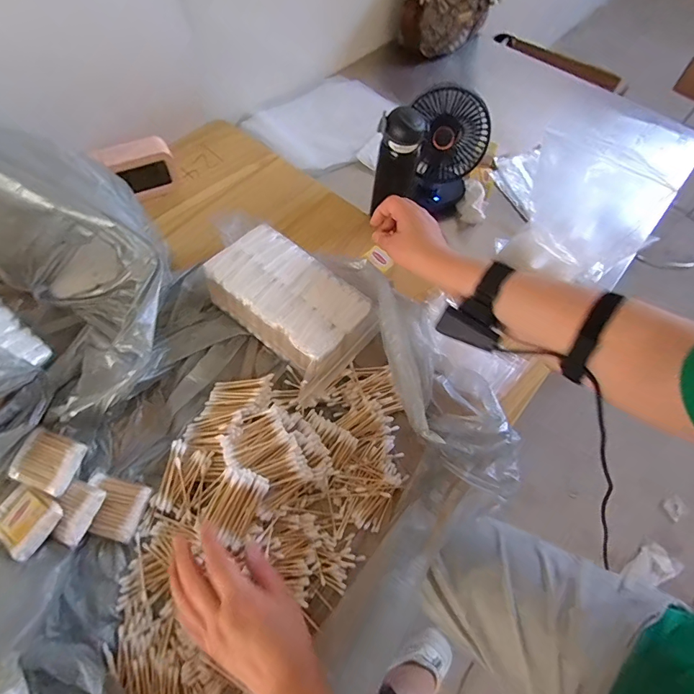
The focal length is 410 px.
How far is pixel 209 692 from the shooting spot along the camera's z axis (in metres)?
0.40

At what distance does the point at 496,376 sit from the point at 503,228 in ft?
1.30

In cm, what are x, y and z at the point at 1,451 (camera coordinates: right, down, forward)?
(-36.5, 11.0, 43.4)

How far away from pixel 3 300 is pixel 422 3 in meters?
1.13

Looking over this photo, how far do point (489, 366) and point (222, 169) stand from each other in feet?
1.99

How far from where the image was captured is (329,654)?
41.4 centimetres

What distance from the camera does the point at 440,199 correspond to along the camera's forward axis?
800mm

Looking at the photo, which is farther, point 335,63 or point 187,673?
point 335,63

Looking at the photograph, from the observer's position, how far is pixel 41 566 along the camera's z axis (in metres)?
0.40

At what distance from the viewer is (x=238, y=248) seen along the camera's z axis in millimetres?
554

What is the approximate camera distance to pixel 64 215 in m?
0.49

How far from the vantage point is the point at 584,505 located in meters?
0.99

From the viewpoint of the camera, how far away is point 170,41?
2.369 feet

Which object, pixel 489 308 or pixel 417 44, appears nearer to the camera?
pixel 489 308

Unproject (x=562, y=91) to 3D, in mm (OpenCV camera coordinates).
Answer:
(614, -728, 1172)

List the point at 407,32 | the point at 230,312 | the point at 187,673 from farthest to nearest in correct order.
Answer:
the point at 407,32 > the point at 230,312 > the point at 187,673

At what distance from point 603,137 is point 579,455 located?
87.0cm

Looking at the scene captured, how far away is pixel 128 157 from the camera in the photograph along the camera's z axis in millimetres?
648

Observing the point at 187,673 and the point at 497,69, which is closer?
the point at 187,673

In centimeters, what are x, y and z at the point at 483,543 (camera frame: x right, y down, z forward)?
(17.5, 25.2, 52.8)

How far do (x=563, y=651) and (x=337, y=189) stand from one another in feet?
2.64

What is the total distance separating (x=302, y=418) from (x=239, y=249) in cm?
24.1

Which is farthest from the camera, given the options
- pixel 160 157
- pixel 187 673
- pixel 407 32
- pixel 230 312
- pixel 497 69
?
pixel 497 69
